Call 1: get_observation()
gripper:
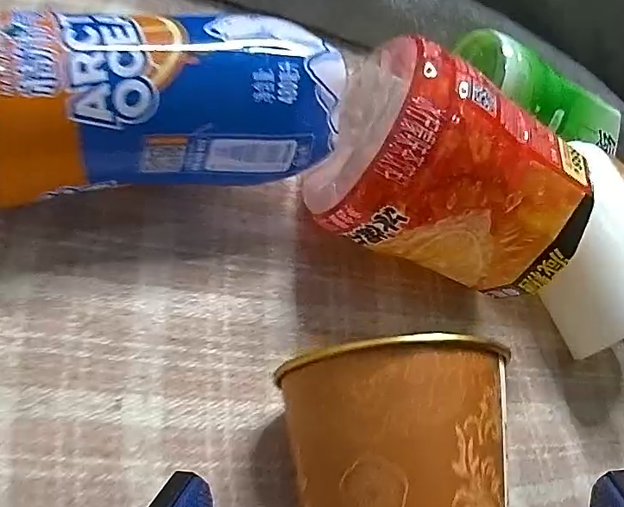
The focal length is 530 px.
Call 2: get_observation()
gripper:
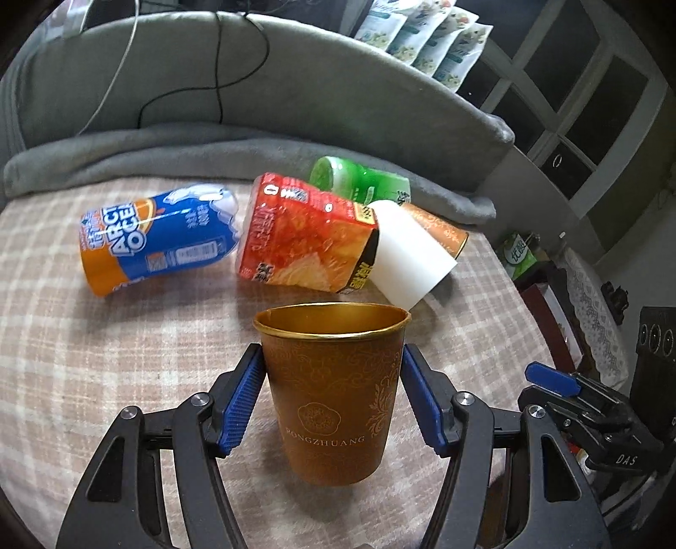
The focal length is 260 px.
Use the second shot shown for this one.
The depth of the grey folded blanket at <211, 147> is 10 inches.
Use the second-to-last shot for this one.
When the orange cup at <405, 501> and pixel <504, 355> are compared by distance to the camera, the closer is the orange cup at <405, 501>.
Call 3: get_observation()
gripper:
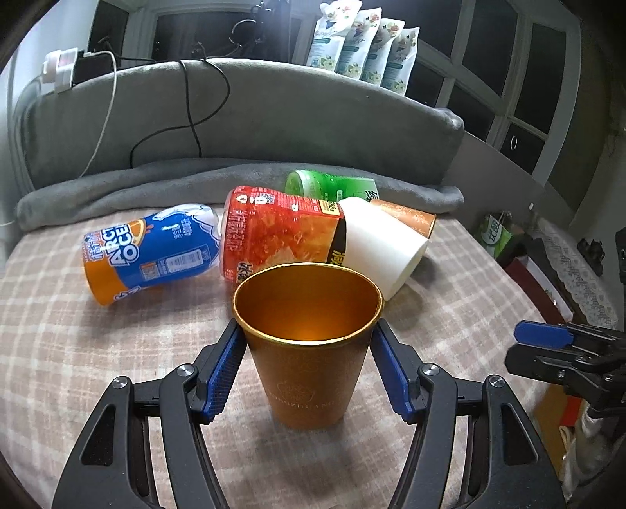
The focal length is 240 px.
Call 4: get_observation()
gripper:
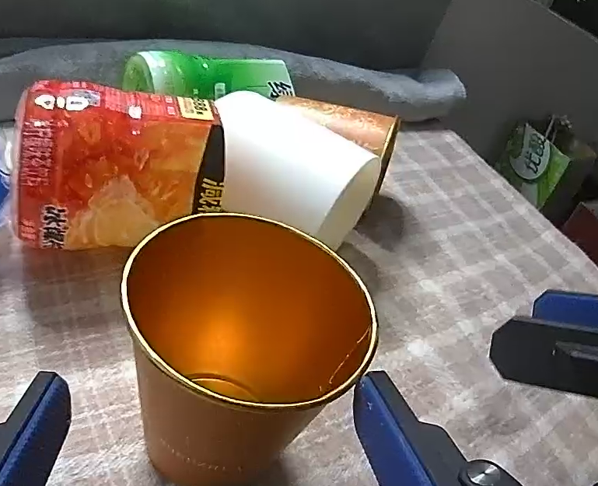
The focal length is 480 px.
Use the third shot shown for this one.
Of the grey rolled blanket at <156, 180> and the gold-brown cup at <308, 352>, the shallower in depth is the gold-brown cup.
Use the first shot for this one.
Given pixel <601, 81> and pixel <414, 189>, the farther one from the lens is pixel <601, 81>.
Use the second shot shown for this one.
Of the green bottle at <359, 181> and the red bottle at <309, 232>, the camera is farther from the green bottle.
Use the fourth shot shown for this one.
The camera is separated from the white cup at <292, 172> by 10 inches.
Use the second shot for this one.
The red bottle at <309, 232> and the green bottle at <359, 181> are 5 inches apart.
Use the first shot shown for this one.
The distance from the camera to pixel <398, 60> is 7 inches.
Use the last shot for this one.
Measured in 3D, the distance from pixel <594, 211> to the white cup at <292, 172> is 30 inches.
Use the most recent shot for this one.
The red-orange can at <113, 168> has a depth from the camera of 8 inches.
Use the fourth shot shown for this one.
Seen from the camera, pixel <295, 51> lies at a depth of 18 inches.
